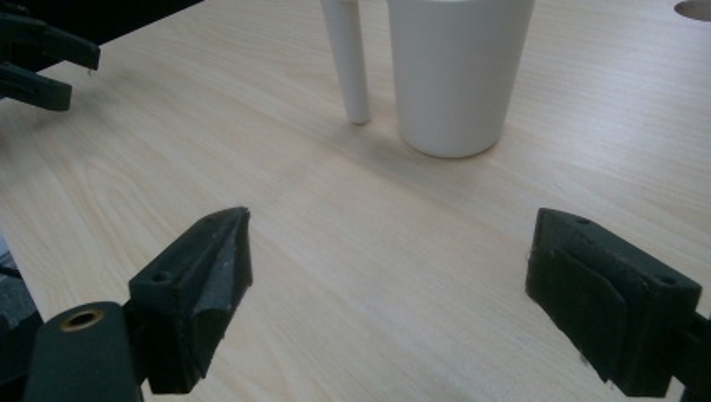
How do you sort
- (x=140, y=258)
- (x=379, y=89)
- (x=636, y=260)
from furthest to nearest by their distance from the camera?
(x=379, y=89)
(x=140, y=258)
(x=636, y=260)

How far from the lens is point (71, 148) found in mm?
303

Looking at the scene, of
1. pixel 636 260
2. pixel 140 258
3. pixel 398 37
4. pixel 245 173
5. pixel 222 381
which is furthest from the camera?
pixel 245 173

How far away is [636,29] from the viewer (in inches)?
12.22

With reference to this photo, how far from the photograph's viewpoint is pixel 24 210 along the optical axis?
0.257 m

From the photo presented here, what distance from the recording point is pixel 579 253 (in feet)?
0.256

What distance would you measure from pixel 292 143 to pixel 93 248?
0.144 meters

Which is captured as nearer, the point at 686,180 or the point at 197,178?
the point at 686,180

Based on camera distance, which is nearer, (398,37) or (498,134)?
(398,37)

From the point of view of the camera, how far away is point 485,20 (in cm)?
16.9

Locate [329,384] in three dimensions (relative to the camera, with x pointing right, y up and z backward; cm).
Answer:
(-1.1, -7.8, -15.4)

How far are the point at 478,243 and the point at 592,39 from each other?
24.3 centimetres

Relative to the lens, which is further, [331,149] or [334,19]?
[331,149]

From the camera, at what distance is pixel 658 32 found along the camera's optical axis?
0.991 feet

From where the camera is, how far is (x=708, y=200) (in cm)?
19.0

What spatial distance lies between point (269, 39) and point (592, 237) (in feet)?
1.296

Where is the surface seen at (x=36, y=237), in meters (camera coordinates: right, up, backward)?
(-0.209, -0.024, -0.238)

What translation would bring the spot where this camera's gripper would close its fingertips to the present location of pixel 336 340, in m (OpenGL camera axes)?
(-0.017, -0.057, -0.053)

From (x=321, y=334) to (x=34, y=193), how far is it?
0.253 metres

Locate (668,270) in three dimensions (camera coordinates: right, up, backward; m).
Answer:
(0.057, -0.013, -0.066)

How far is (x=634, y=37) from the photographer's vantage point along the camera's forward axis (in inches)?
11.88

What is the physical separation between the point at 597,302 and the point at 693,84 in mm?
279

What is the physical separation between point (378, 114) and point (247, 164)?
10.4 cm

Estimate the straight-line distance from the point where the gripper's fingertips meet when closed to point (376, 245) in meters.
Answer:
0.087

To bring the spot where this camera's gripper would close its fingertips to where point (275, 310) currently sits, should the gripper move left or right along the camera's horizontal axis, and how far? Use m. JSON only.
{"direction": "left", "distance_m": 0.048}

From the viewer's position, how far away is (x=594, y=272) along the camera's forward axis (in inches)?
2.91

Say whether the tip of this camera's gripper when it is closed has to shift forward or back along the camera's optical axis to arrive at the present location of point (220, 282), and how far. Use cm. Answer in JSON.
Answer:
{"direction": "back", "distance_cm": 3.5}
